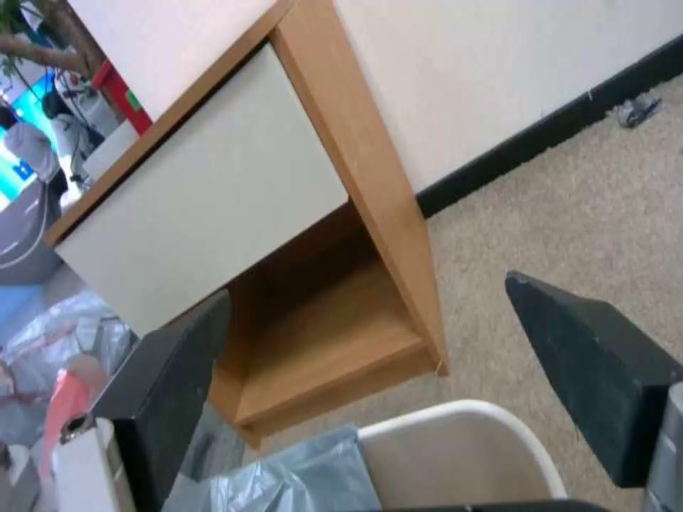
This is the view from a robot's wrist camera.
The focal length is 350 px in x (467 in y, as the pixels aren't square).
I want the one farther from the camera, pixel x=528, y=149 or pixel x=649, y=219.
pixel x=528, y=149
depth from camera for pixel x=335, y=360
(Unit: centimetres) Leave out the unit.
60.8
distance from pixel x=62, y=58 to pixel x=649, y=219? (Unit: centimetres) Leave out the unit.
147.1
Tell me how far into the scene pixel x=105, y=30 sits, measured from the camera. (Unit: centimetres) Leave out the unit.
64.6
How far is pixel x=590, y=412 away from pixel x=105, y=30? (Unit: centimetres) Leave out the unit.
83.4
